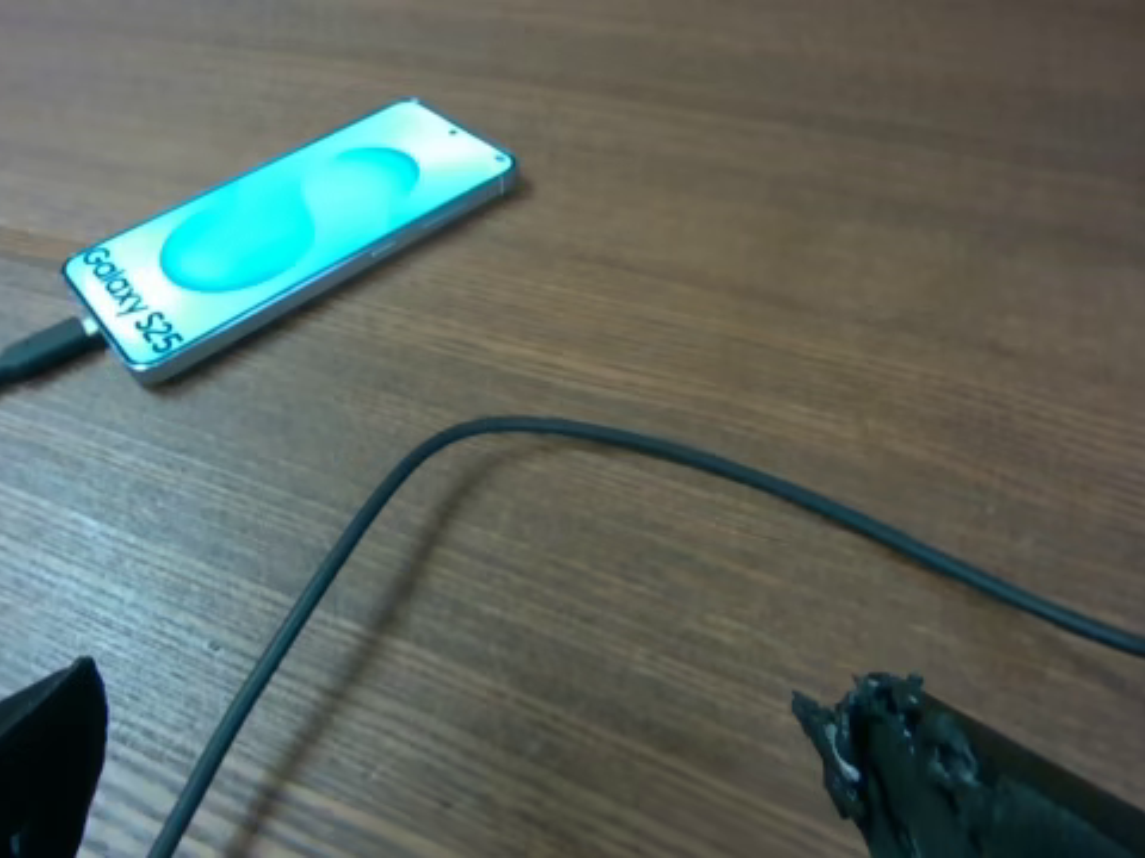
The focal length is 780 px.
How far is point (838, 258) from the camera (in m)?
0.241
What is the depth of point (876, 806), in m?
0.089
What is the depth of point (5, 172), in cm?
30.0
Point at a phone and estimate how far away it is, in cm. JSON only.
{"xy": [182, 284], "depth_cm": 23.7}
